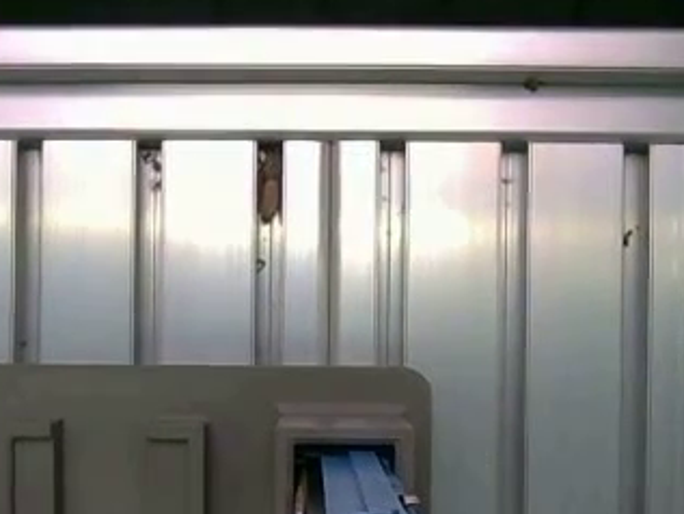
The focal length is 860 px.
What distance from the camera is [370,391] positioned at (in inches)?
10.67

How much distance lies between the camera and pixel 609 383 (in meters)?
0.281

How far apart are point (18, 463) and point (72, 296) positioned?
56 millimetres

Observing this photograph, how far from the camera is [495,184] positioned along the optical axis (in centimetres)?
28.6

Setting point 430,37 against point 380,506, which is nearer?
point 380,506

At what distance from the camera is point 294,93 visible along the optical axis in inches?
11.29

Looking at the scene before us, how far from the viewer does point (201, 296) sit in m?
0.281

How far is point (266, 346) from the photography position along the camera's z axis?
0.281 metres

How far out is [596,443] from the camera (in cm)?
27.9

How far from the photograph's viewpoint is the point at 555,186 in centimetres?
28.6

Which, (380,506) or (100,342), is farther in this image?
(100,342)

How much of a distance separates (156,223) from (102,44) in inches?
2.42

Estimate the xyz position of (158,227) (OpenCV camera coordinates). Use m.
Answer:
(-0.061, -0.009, 0.286)

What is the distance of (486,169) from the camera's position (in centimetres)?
28.6

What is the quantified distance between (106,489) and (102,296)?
2.46 inches

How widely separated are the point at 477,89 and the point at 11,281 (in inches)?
6.55

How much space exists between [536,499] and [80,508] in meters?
0.147

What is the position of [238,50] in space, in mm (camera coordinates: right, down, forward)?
(-34, -67, 286)

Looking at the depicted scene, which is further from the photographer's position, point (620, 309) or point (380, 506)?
point (620, 309)

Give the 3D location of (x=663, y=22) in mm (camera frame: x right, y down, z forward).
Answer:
(413, -300, 1141)

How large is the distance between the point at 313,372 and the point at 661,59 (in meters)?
0.152
